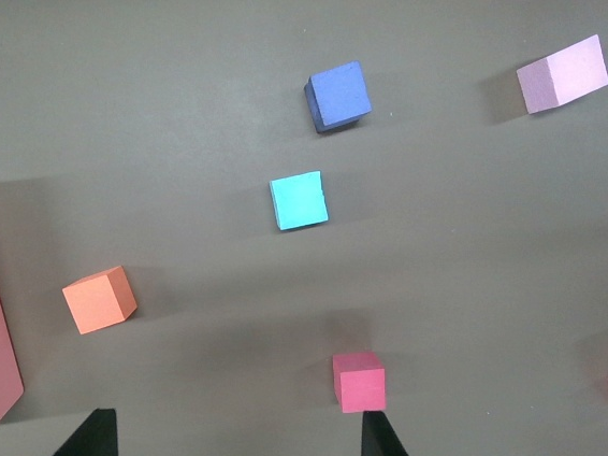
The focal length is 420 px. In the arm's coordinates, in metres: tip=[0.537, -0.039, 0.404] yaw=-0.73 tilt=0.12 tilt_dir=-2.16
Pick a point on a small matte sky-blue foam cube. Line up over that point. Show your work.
Small matte sky-blue foam cube: at (297, 194)
Going straight down, the gripper lands at: (254, 245)
Offset right in the image ≈ 0.052 m
Offset up in the image ≈ 0.072 m
Image right, in the arm's axes = (cos(yaw), sin(yaw)) = (cos(-0.73), sin(-0.73)) = (0.745, -0.667)
Image up, in the arm's axes = (-sin(yaw), cos(yaw)) = (0.667, 0.745)
Move = offset right × image right + offset up × image up = 0.052 × (0.745, -0.667) + 0.072 × (0.667, 0.745) = (0.087, 0.019) m
Target = tip + move = (0.537, -0.039) + (0.087, 0.019) = (0.624, -0.020) m
Distance to move = √(0.087² + 0.019²) = 0.089 m
Lined up to begin with (within 0.02 m)? 0.089 ≥ 0.02, so no
